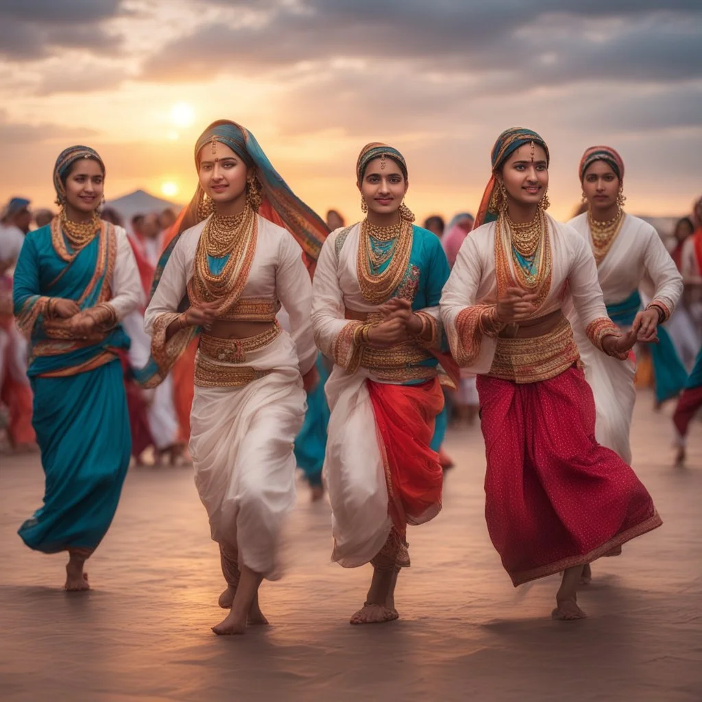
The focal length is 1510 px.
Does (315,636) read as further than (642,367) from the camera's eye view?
No

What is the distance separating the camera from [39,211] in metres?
16.8

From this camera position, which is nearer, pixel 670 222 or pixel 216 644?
pixel 216 644

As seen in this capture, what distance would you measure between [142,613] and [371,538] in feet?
3.69

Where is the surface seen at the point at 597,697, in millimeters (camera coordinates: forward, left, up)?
(5277, -861, -1210)

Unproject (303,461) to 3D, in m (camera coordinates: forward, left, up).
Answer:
(11.06, 0.35, -0.81)

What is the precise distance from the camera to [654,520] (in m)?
6.72

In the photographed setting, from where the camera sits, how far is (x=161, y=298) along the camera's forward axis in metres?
7.09

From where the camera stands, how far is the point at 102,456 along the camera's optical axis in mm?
7785

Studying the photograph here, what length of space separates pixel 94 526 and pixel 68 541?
0.15 m

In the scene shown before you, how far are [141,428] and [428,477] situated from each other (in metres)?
7.14

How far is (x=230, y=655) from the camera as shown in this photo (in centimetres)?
598

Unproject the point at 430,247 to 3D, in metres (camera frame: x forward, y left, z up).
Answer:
(6.92, -0.37, 0.48)

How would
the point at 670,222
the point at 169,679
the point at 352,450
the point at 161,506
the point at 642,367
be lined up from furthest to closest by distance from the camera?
the point at 670,222 > the point at 642,367 > the point at 161,506 > the point at 352,450 > the point at 169,679

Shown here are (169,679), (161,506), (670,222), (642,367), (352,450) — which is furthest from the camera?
(670,222)

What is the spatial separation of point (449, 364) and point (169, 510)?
4.00 m

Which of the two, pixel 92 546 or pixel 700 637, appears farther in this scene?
pixel 92 546

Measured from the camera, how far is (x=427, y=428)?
22.6 ft

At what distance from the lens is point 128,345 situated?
26.4ft

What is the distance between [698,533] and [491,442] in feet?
9.27

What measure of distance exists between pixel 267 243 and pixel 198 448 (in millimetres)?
984

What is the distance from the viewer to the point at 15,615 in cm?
688

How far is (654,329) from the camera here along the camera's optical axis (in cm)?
686
